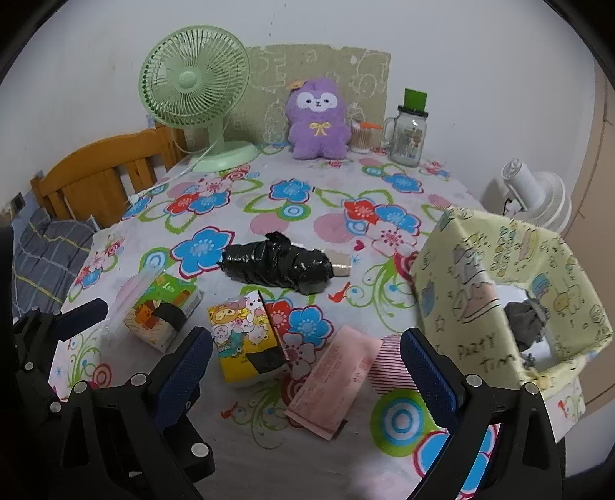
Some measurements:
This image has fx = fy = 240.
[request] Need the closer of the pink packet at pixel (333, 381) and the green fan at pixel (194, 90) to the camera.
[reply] pink packet
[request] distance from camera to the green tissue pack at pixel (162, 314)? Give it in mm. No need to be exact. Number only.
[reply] 183
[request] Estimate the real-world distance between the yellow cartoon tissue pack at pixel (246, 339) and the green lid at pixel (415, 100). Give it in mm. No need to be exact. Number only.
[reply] 543
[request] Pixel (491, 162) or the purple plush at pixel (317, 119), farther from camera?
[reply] pixel (491, 162)
